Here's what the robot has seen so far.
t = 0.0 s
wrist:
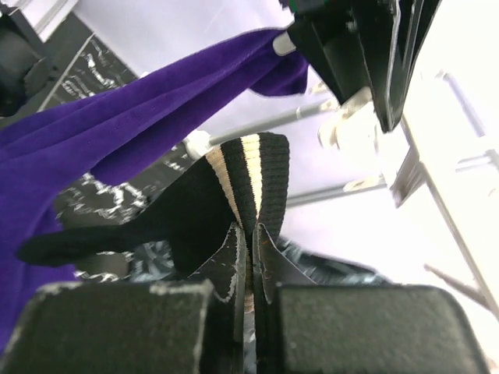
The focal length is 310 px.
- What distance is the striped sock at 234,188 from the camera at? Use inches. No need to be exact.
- Its depth is about 5 in.
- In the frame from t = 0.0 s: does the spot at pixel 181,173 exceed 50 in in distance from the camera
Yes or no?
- No
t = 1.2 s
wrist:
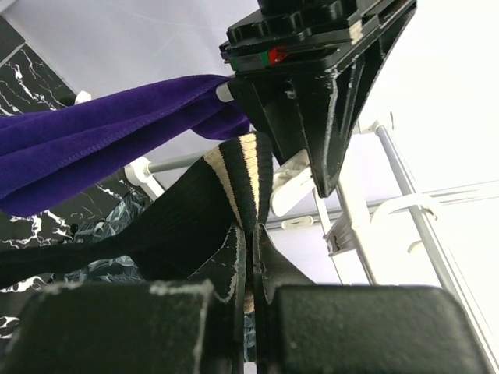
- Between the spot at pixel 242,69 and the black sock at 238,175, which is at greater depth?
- The spot at pixel 242,69 is farther.
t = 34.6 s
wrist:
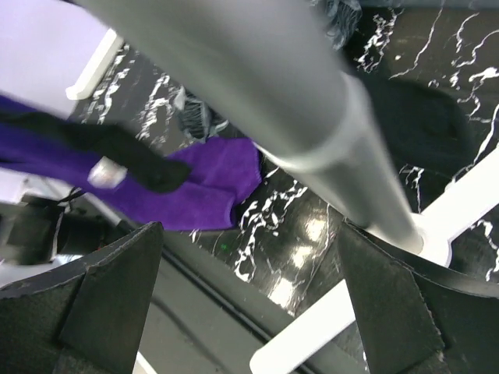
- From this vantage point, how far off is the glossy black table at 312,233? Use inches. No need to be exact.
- 13 in.
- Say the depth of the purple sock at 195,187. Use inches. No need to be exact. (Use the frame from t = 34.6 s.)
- It's about 15 in away.
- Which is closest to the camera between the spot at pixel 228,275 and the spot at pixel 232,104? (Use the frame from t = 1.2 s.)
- I'd say the spot at pixel 228,275.
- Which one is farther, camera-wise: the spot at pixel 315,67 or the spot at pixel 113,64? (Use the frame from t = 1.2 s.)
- That would be the spot at pixel 113,64.
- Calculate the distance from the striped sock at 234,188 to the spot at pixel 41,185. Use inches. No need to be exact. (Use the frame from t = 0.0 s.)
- Around 12 in.
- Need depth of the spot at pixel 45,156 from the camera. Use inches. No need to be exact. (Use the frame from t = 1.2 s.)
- 9 in from the camera.
